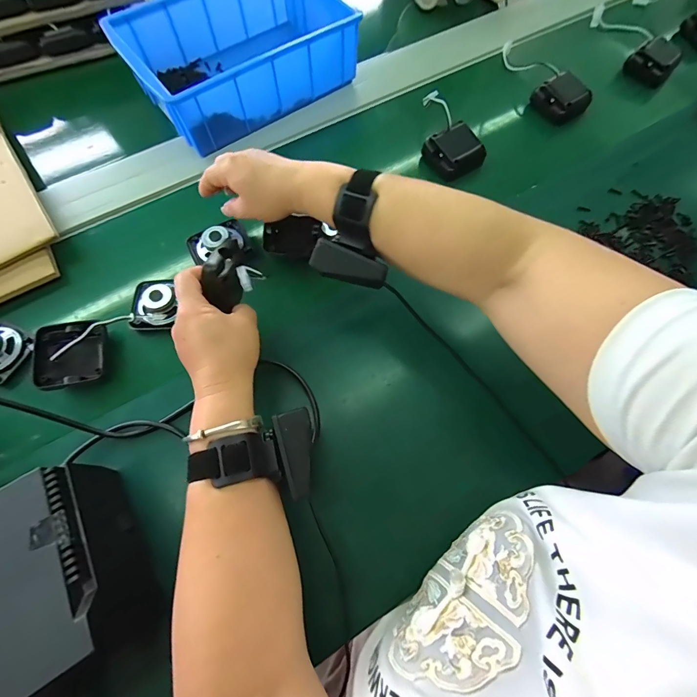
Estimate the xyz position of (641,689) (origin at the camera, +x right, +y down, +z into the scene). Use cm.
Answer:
(12.8, 14.9, 15.3)

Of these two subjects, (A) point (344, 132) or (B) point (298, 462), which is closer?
(B) point (298, 462)

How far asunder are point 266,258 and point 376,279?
18.5 centimetres

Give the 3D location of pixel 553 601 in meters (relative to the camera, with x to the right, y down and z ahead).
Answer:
(0.116, 0.143, 0.198)

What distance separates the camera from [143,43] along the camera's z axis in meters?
0.500

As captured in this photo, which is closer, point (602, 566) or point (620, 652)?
point (620, 652)

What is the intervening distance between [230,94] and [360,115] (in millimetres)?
243

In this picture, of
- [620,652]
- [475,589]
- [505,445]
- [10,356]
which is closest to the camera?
[620,652]

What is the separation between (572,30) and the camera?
0.579 metres

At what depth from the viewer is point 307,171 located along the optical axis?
0.315 metres

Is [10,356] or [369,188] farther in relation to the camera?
[10,356]

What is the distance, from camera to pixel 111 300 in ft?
1.376

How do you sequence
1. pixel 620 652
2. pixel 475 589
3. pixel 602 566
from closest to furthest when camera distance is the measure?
pixel 620 652
pixel 602 566
pixel 475 589

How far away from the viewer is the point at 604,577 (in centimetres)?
19.1

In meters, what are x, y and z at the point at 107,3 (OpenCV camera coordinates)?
(-0.369, -0.528, 0.535)

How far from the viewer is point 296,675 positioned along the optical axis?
0.230 metres

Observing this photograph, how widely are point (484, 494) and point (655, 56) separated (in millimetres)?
712

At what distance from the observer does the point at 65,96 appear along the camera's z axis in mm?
632

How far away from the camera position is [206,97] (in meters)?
0.433

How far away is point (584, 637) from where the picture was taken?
7.20 inches

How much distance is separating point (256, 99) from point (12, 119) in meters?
0.470

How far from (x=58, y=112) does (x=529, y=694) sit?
98.0 centimetres

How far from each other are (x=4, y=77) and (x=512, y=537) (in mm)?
891
